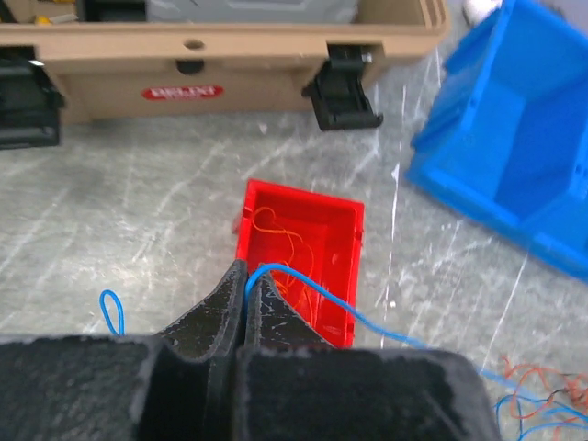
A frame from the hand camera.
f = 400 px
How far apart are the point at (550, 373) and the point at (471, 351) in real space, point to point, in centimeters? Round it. 12 cm
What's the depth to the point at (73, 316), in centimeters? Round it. 38 cm
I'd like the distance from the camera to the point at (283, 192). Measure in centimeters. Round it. 38 cm
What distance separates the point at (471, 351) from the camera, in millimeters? 495 mm
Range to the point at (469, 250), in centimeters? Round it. 52 cm
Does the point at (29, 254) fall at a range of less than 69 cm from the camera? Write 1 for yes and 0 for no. 1
